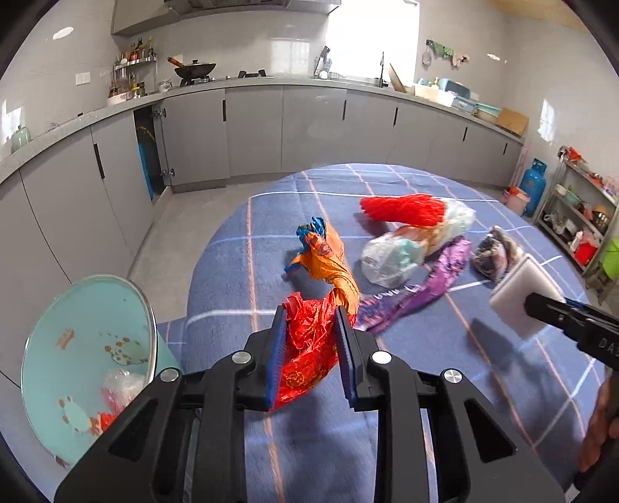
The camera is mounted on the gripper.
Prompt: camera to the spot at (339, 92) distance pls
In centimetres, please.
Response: 135.4 centimetres

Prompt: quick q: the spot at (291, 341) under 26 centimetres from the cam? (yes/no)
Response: yes

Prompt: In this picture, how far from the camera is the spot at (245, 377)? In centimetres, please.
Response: 7.3 centimetres

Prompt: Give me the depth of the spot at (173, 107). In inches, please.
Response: 45.4 inches

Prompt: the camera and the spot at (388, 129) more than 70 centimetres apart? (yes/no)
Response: yes

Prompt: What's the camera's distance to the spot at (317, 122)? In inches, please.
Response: 58.2 inches

